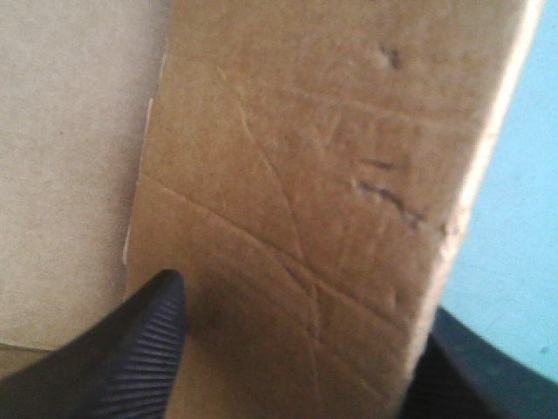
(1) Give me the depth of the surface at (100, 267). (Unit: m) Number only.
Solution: 0.174
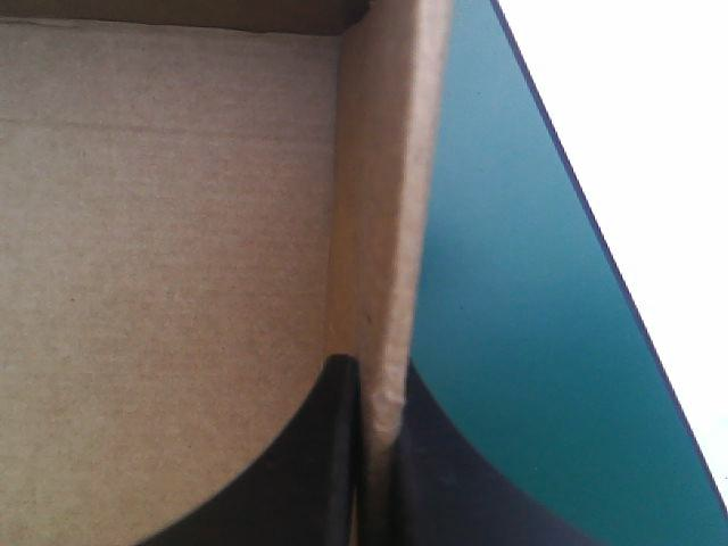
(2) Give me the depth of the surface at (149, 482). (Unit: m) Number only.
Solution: 0.192
